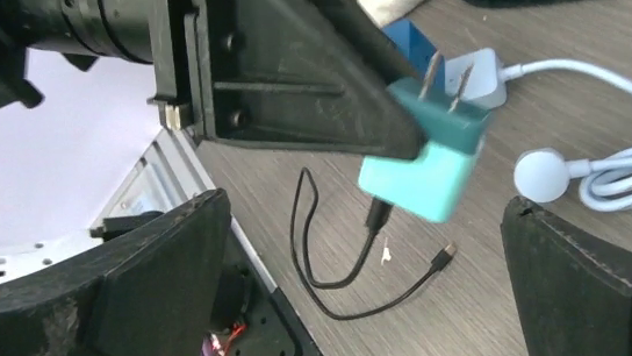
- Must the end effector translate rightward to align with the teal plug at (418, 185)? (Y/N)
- Y
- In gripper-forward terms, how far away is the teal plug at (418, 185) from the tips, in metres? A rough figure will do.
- About 0.03 metres along the axis.
